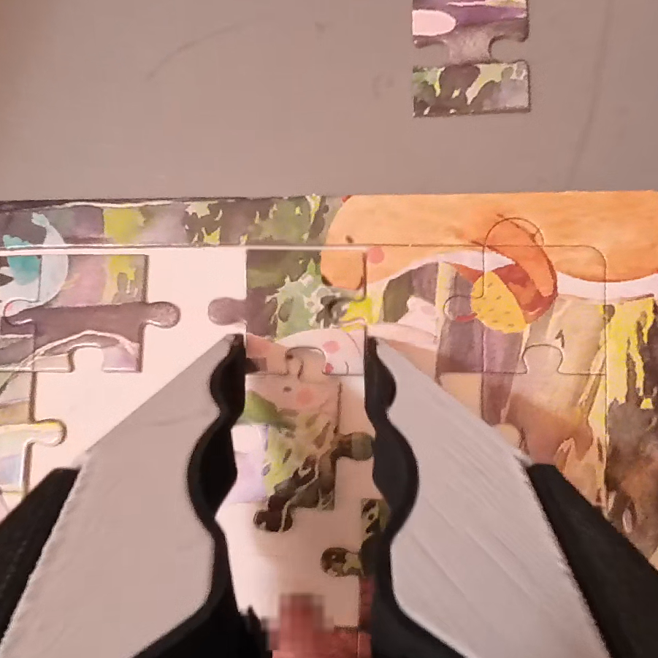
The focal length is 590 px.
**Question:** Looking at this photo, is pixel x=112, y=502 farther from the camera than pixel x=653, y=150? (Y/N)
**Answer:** N

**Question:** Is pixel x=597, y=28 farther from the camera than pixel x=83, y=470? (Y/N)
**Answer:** Y

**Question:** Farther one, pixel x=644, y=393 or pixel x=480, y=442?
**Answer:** pixel x=644, y=393

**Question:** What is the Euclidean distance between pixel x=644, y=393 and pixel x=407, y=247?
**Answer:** approx. 7.2 centimeters

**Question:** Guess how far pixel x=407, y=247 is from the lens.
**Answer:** approx. 16.5 centimeters

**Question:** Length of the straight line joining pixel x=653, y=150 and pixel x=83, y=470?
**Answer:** approx. 16.1 centimeters

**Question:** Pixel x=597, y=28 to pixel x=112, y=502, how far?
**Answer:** approx. 17.4 centimeters

